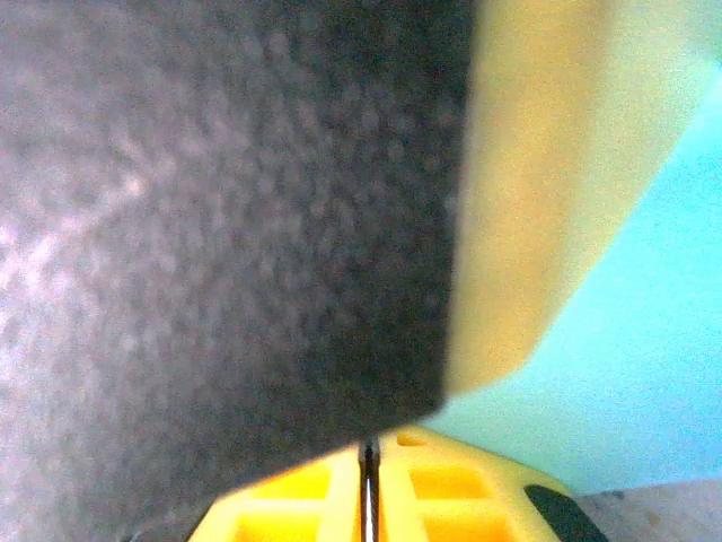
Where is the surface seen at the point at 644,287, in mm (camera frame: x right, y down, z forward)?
(33, 1, 51)

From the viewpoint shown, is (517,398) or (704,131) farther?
(517,398)

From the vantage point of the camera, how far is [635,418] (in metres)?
0.056

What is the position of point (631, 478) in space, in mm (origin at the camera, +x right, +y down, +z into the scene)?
(36, 27, 59)

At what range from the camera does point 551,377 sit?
0.063m

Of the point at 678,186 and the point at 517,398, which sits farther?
the point at 517,398

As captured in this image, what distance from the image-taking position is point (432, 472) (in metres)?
0.069

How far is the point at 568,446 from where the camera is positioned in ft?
0.210

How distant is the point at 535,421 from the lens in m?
0.067

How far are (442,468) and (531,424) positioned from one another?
0.050 feet

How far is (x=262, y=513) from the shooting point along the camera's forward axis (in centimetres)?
5.6

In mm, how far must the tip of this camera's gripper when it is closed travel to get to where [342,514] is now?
38

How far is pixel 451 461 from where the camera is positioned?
0.069m

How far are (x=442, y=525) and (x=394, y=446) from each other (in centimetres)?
1.9

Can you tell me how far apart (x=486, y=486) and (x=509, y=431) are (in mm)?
10

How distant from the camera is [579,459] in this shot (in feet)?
0.208

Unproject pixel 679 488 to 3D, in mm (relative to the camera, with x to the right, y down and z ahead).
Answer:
(40, 27, 55)

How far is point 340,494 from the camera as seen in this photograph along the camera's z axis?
60 millimetres

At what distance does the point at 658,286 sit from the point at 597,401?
1.8 centimetres

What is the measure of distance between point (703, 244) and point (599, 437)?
0.097 feet

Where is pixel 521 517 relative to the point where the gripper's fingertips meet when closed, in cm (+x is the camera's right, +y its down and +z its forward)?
(1.8, -0.4, -3.8)

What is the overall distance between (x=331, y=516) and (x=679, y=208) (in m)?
0.054
